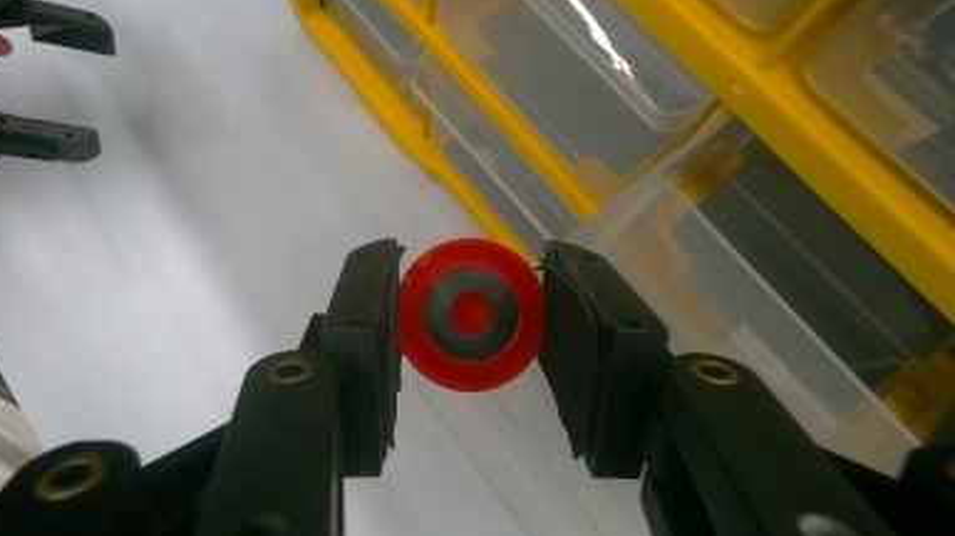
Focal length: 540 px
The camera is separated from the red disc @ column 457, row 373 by 8.7 cm.
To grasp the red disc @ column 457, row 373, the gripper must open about 2.3 cm.
